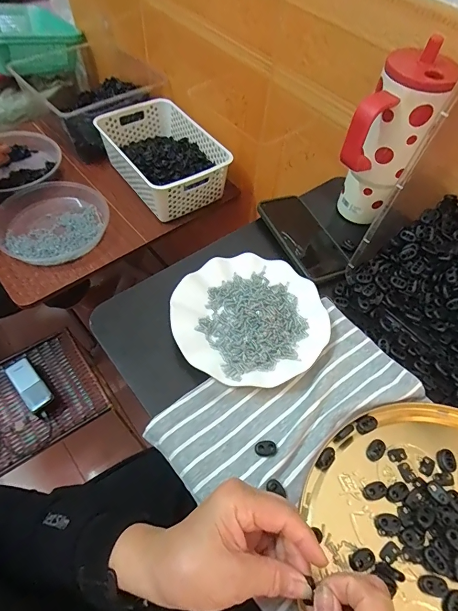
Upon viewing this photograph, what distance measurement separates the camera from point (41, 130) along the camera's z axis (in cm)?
106.4

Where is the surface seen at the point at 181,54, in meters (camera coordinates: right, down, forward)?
(-0.153, -0.813, 1.190)

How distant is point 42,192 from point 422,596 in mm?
963

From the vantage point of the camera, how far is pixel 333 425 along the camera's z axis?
39.1cm

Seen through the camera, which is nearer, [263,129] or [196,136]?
[263,129]

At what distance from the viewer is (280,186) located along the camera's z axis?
2.619 ft

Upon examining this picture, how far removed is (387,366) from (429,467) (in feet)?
0.36

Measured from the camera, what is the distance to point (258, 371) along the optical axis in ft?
1.33

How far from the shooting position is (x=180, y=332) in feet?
1.41

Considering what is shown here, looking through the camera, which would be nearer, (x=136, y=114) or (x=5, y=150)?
(x=5, y=150)

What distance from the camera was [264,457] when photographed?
373 mm

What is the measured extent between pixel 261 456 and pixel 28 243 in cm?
68.7

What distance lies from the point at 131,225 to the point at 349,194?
19.87 inches

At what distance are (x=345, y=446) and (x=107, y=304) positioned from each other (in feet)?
1.06

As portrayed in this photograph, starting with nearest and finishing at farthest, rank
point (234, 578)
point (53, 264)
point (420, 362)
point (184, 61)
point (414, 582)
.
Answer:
point (234, 578) → point (414, 582) → point (420, 362) → point (53, 264) → point (184, 61)

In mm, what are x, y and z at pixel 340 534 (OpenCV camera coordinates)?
(103, 211, 339)

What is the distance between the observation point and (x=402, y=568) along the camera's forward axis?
32.5 cm

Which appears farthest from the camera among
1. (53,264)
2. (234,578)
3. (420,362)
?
(53,264)

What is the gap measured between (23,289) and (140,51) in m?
0.88

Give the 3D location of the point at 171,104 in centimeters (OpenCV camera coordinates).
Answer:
(-14.5, -51.0, 93.2)

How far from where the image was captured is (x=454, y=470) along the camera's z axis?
0.37 metres

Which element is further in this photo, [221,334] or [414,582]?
[221,334]

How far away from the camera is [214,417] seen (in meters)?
0.39
